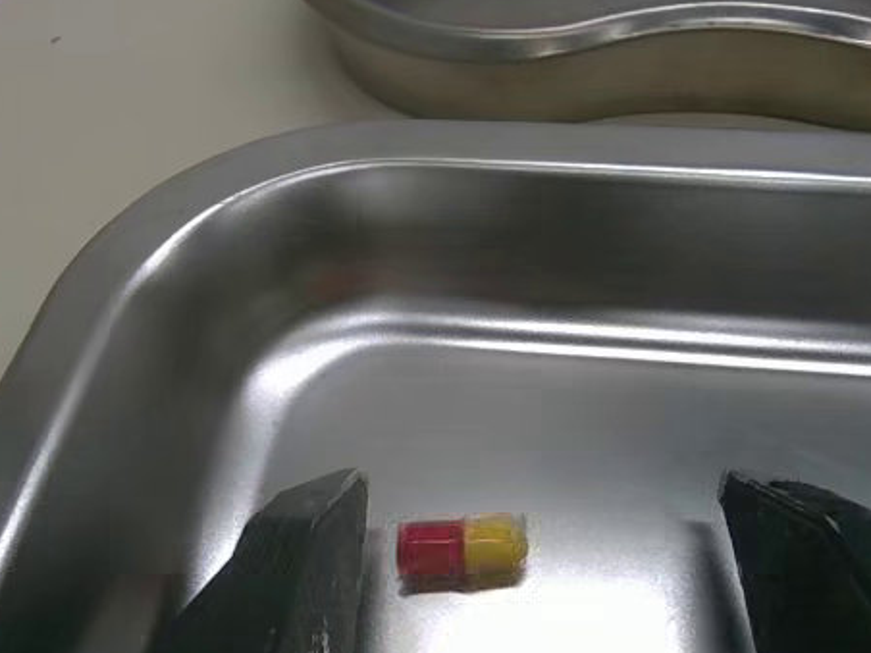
Question: How long is the red-yellow capsule, as best you can tell?
Answer: 1.8 cm

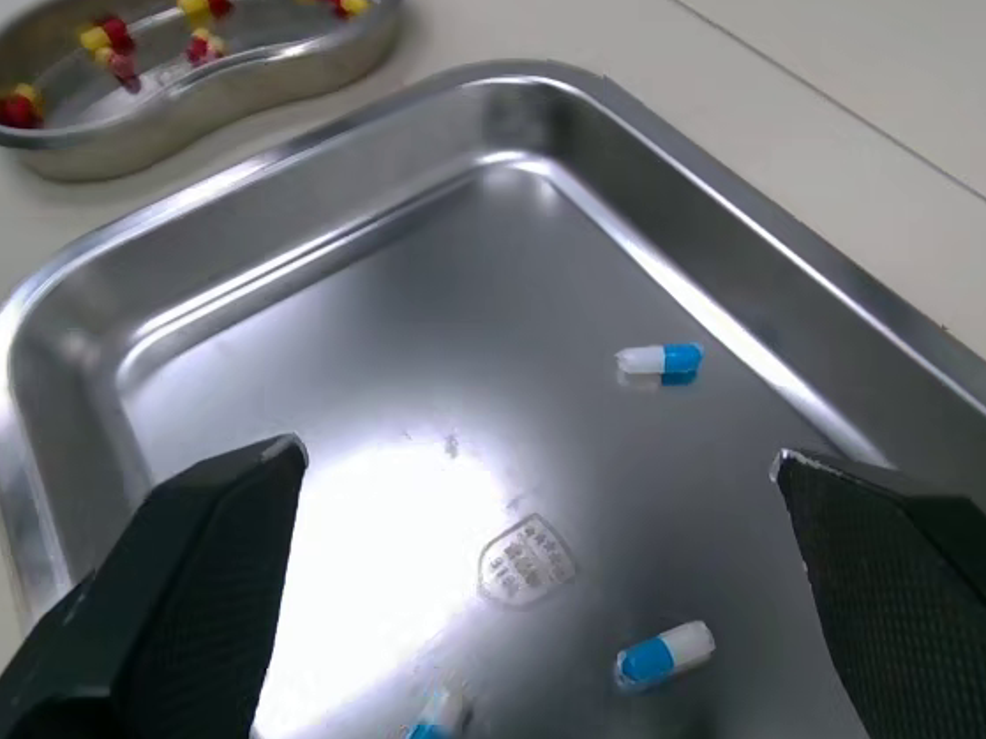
Question: How long is the blue-white capsule located at (685, 648), as best you can tell?
Answer: 2.4 cm

